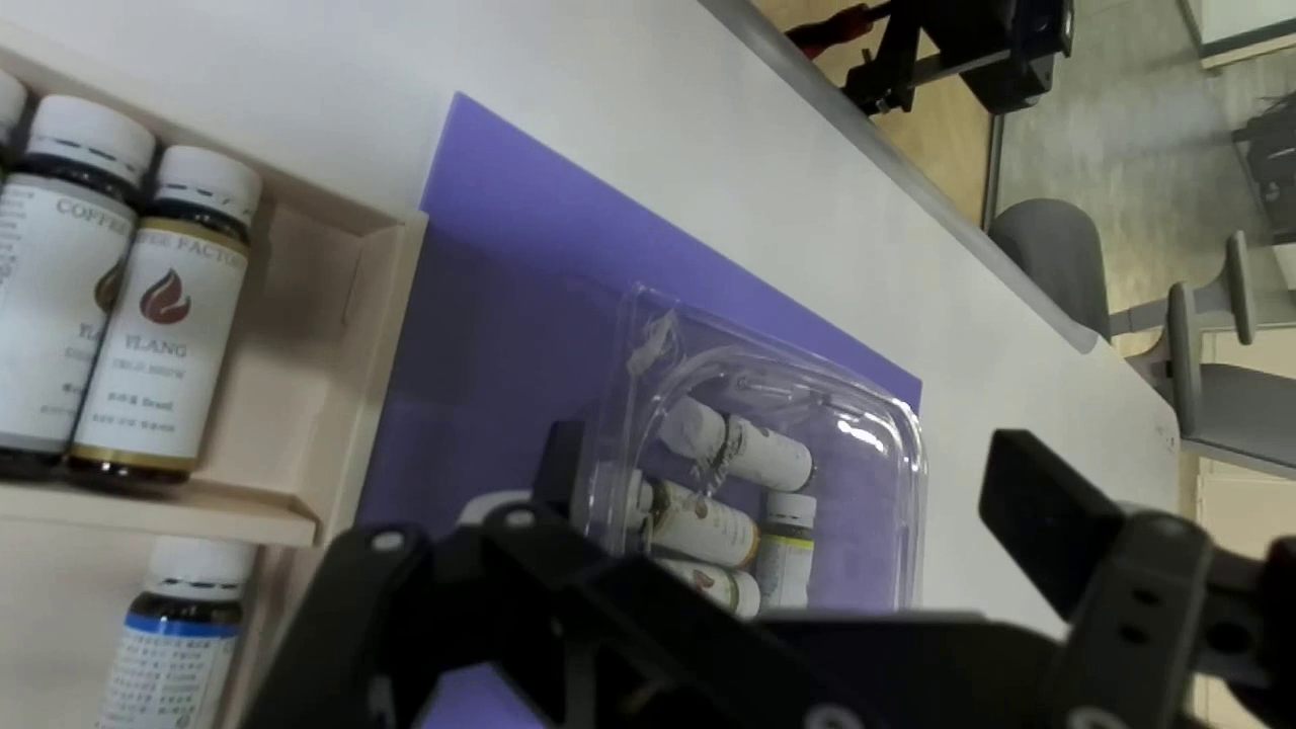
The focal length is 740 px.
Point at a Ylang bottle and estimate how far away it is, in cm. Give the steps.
Pixel: (167, 343)
Opposite edges: (127, 478), (217, 153)
Span in the image = √((217 - 127)² + (478 - 153)²) = 337 px
Real span ≈ 7.7 cm
Distance from the camera = focal length · real span / span in the image = 740 · 7.7 / 337 = 16.9 cm
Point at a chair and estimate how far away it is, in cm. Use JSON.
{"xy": [1074, 264], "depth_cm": 155.0}
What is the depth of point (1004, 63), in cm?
46.8
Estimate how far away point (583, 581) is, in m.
0.093
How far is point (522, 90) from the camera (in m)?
0.263
